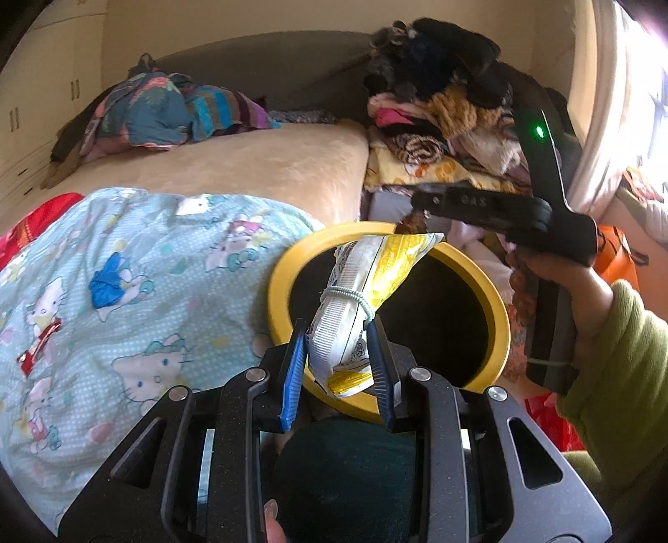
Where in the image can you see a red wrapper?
(38, 346)

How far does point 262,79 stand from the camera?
1.23 metres

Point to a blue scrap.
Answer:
(104, 285)

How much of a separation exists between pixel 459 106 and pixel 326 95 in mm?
838

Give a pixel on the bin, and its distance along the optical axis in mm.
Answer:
[278,293], 242 mm

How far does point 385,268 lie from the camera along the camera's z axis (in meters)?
0.12

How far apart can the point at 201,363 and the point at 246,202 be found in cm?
29.8

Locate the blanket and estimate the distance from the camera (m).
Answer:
[137, 334], 0.200 m

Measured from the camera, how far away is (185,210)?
1.174 ft

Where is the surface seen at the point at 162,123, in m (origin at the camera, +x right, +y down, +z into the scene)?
(-0.689, -0.570, 0.740)

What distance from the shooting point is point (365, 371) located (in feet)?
0.37

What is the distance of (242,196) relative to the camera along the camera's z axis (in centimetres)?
42.6

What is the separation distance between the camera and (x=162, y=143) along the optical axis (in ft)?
2.52

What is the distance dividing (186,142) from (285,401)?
1175 millimetres

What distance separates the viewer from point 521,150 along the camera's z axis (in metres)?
0.69

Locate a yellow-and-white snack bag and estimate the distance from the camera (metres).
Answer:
(358, 309), 0.112 metres

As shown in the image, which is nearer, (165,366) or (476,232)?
(165,366)

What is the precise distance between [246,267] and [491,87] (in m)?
0.93

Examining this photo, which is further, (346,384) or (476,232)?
(476,232)

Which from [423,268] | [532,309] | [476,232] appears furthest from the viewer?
[476,232]

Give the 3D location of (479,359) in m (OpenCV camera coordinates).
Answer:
(0.158, 0.101, 0.233)

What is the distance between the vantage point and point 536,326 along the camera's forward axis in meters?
0.15
